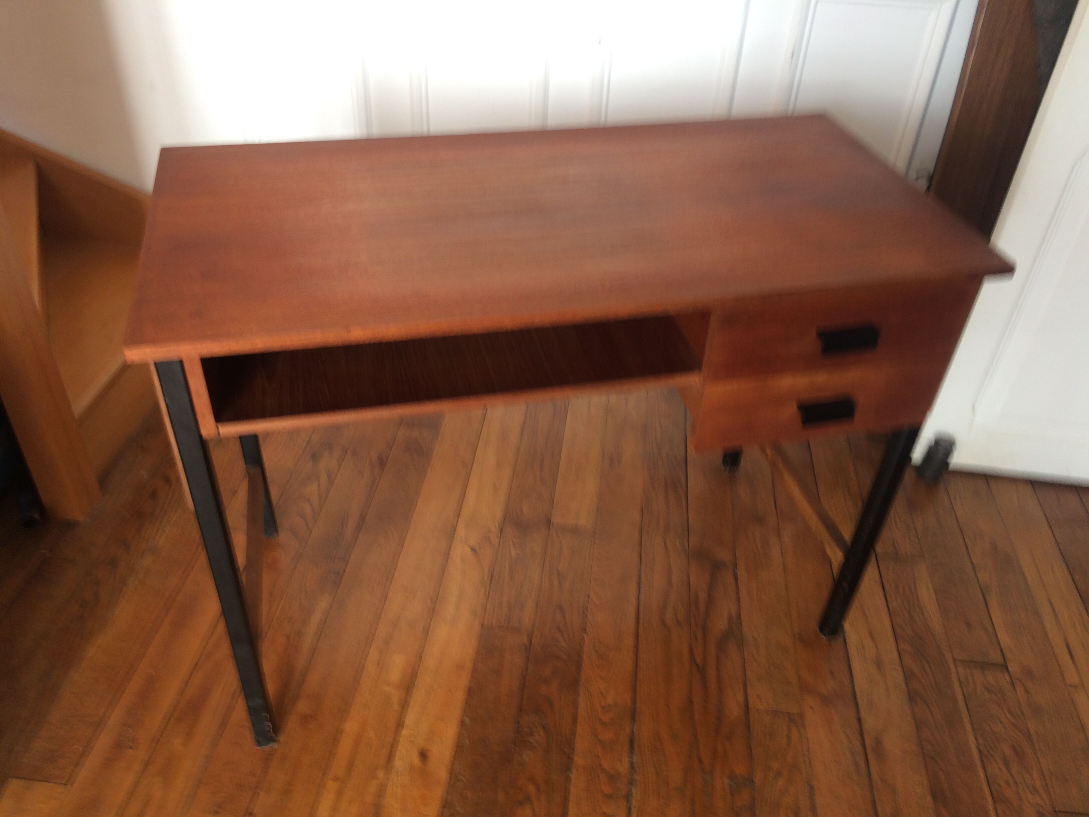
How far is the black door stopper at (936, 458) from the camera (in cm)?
193.8
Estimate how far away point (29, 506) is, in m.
1.69
